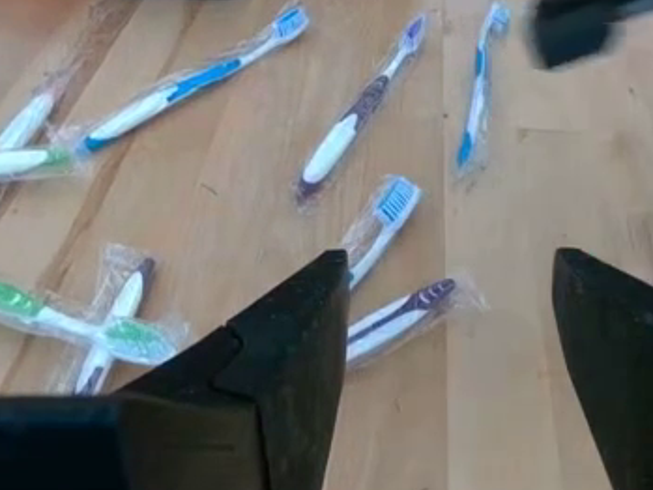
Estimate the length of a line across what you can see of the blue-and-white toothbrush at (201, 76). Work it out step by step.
True span ≈ 17.9 cm
Edges: (82, 150), (305, 13)
Span in pixels = √((305 − 82)² + (150 − 13)²) = 262 px
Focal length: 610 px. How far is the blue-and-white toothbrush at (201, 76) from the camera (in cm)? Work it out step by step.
Distance = focal length × true span ÷ span in pixels = 610 × 17.9 ÷ 262 = 41.7 cm
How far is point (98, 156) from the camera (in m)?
0.35
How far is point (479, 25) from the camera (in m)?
0.47
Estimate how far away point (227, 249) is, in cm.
31.0
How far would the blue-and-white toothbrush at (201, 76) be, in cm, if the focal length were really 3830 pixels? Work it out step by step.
Distance = focal length × true span ÷ span in pixels = 3830 × 17.9 ÷ 262 = 261.7 cm
